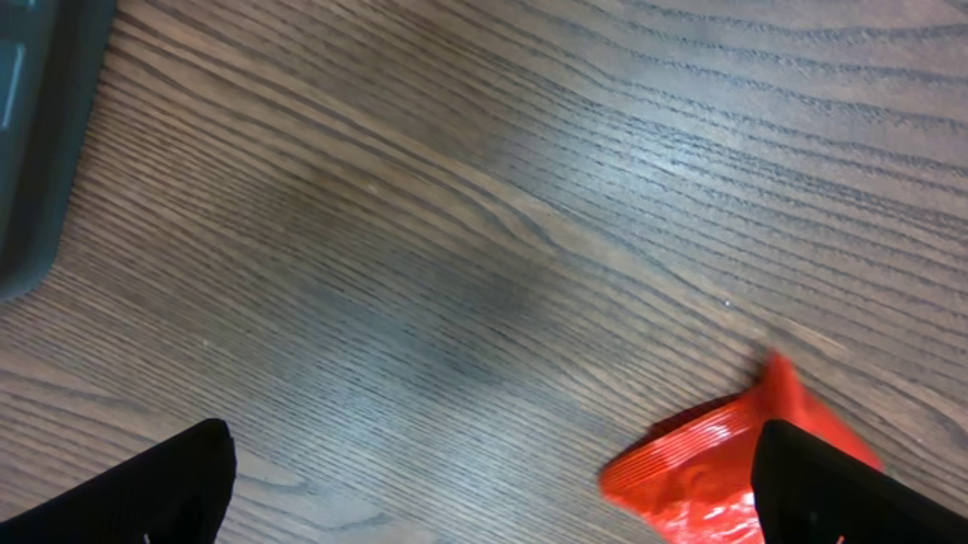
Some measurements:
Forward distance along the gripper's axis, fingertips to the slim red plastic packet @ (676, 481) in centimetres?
That'd be 8 cm.
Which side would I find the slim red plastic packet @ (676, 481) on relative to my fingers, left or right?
That's right.
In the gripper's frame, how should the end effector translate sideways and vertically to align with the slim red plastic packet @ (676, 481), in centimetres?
The gripper should go 9 cm to the right and 11 cm down.
